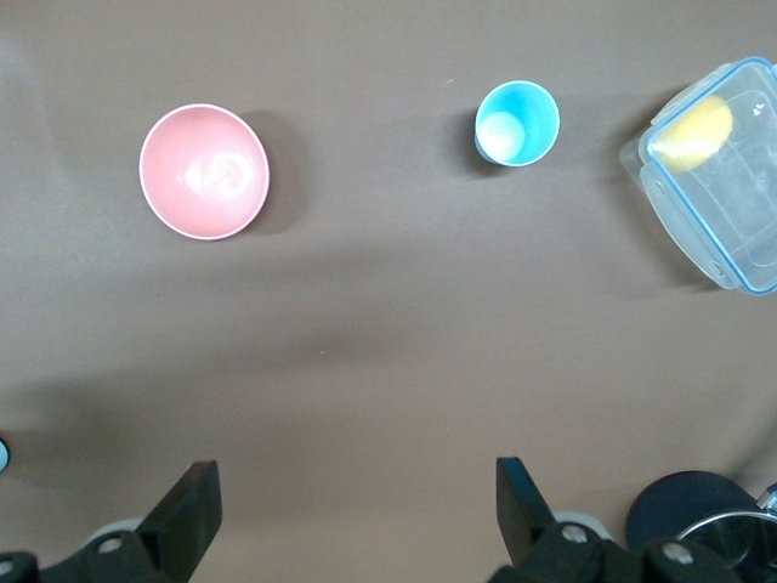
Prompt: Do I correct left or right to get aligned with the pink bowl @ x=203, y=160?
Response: left

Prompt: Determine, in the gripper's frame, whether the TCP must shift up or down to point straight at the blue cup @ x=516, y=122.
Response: up

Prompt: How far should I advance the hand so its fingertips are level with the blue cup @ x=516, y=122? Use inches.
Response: 14.2 inches

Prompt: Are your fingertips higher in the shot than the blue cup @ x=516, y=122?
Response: no

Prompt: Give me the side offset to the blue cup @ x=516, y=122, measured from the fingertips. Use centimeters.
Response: 14.8 centimeters right

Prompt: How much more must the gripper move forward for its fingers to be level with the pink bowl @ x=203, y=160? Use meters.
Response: 0.368 meters

